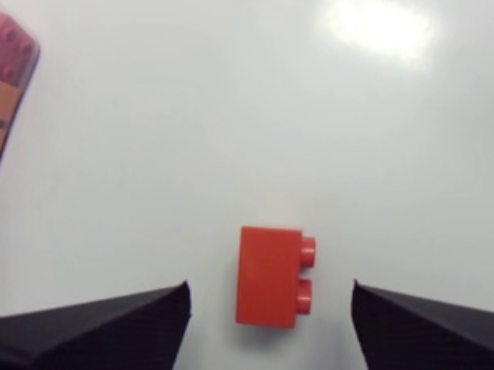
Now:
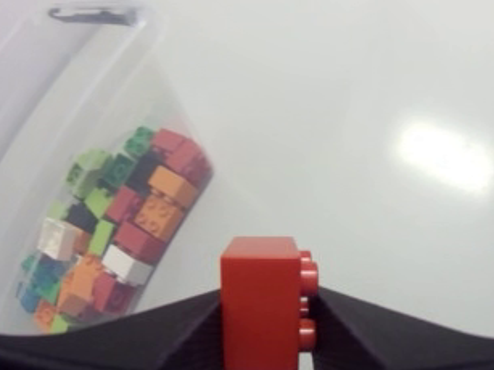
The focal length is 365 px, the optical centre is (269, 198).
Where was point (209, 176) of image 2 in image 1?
[33, 60]
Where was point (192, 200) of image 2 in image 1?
[12, 106]
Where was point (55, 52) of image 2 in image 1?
out of view
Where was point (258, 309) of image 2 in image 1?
moved
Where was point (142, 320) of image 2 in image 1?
on the gripper
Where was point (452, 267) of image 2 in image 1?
[475, 159]
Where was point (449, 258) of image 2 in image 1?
[467, 142]
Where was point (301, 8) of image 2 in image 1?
out of view
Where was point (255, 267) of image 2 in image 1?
moved
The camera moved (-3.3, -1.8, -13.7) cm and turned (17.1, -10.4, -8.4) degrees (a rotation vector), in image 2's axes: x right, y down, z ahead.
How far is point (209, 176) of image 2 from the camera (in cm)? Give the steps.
Same point in image 1: (33, 60)
Lens distortion: too large to triangulate
Estimated depth ≈ 33.4 cm
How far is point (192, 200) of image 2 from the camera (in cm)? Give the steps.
Same point in image 1: (12, 106)
Lens distortion: too large to triangulate
Estimated depth ≈ 32.3 cm
